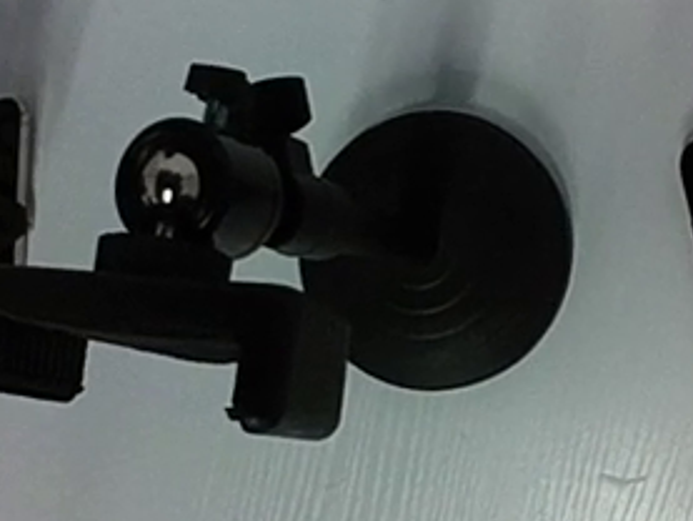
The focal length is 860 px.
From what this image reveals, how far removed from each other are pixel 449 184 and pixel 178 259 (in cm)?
19.0

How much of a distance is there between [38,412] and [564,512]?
0.26 metres

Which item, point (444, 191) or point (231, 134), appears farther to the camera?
point (444, 191)

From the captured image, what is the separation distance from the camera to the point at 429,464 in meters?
0.35

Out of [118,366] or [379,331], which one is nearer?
[379,331]

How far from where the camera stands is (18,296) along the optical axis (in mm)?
157

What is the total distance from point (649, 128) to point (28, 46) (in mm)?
325

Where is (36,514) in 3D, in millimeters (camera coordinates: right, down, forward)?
(-164, 133, 421)

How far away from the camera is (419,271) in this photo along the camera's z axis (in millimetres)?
337

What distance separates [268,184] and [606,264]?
0.19 m

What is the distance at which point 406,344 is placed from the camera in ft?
1.12

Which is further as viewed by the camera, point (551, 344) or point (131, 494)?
point (131, 494)

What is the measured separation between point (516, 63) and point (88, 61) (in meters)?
0.22

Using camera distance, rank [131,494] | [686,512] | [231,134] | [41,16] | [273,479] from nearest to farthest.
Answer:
[231,134]
[686,512]
[273,479]
[131,494]
[41,16]

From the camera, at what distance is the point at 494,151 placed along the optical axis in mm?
331

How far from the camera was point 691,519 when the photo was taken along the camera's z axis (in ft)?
1.00

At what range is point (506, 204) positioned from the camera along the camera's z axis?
1.076 feet

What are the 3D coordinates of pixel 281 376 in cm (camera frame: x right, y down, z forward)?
(-1.1, 1.9, 13.9)

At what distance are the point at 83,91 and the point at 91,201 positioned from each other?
5.8 cm

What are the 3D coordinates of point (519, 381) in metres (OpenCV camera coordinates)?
(0.068, 0.048, 0.334)

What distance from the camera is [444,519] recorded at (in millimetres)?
342

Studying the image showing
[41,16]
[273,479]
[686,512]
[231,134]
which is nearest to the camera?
[231,134]

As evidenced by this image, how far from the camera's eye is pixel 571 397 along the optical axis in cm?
32.6
